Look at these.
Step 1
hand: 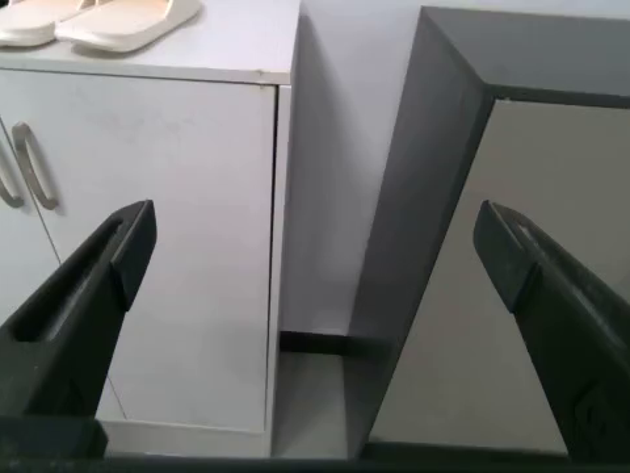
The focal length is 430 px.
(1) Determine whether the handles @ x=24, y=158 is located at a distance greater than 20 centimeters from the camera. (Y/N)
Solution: Y
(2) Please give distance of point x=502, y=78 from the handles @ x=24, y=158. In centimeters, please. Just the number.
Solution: 53.7
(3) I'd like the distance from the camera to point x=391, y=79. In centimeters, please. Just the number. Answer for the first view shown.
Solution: 74.7
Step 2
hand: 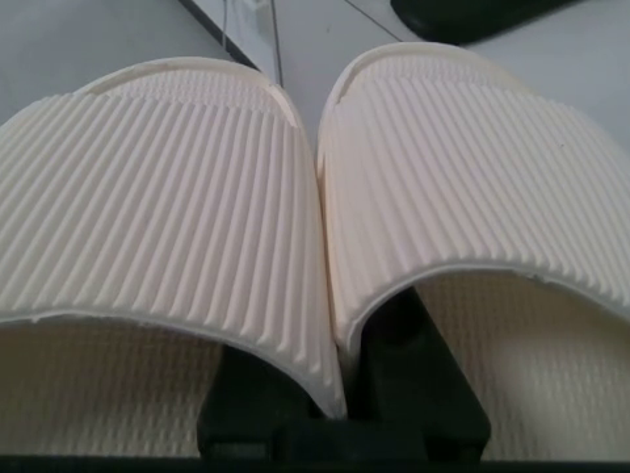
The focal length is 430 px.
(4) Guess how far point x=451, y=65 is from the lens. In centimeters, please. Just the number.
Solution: 17.4
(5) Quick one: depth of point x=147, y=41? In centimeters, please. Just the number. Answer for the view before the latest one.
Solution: 40.4
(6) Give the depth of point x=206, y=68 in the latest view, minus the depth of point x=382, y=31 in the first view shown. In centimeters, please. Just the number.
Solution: -52.6
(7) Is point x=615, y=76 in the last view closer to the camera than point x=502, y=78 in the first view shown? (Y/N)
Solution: Y
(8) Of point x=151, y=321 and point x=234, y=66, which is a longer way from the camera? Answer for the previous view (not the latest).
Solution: point x=151, y=321
